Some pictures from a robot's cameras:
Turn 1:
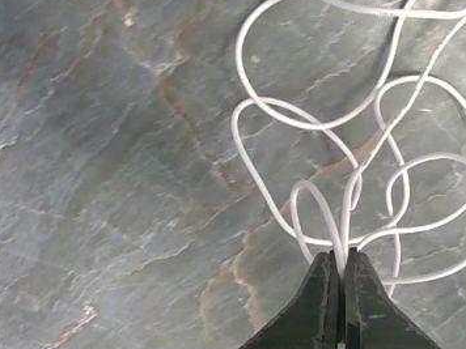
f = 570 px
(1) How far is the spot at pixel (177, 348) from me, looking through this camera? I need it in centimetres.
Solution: 22.2 cm
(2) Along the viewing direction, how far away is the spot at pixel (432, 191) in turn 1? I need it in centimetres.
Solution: 20.7 cm
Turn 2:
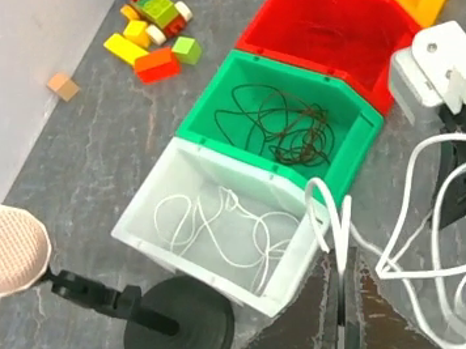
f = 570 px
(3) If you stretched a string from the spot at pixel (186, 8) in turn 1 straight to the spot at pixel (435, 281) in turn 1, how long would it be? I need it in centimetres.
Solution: 14.8 cm
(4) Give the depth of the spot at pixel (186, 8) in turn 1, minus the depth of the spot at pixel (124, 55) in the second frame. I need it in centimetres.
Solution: -63.3 cm
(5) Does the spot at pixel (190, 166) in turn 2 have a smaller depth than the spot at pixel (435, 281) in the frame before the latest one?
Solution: no
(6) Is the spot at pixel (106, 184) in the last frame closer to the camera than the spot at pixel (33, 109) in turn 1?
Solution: no
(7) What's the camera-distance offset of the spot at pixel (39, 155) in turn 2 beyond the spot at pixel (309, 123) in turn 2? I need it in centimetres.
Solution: 13.6 cm
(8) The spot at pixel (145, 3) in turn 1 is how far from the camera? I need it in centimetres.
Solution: 16.4 cm
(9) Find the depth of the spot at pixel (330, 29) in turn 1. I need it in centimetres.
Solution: 17.4 cm
